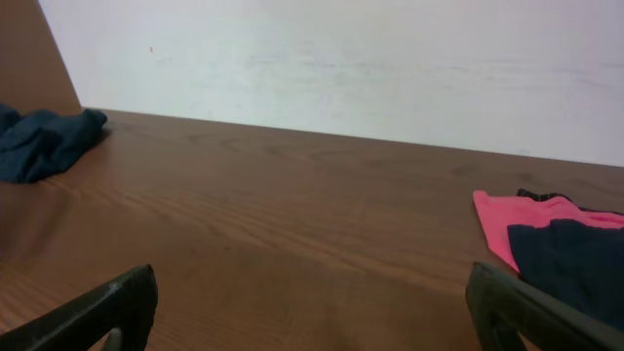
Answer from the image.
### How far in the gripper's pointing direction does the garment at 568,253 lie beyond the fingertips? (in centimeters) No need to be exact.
19

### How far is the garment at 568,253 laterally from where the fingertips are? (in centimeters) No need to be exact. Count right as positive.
26

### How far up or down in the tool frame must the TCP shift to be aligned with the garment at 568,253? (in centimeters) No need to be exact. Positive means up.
-13

